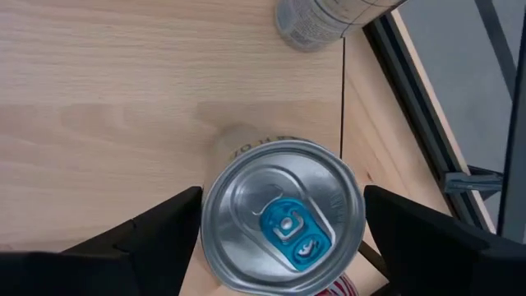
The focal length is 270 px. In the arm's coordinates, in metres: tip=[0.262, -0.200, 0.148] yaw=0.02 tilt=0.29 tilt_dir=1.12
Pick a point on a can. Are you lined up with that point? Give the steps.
Can: at (283, 216)
Going straight down, the gripper lands at: (286, 194)
Offset right in the picture ≈ -0.005 m
Offset up in the picture ≈ -0.002 m
Picture right, in the arm's axes = (cos(yaw), sin(yaw)) = (cos(0.02), sin(0.02)) = (1.000, 0.020)
Picture up, in the arm's axes = (-sin(yaw), cos(yaw)) = (-0.020, 1.000)
Move = offset right × picture right + offset up × picture up = -0.005 × (1.000, 0.020) + (-0.002) × (-0.020, 1.000) = (-0.005, -0.002) m
Target = tip + move = (0.262, -0.200) + (-0.005, -0.002) = (0.257, -0.202) m
Length of the move = √((-0.005)² + (-0.002)²) = 0.005 m
Lined up (within 0.02 m)? 0.005 < 0.02, so yes
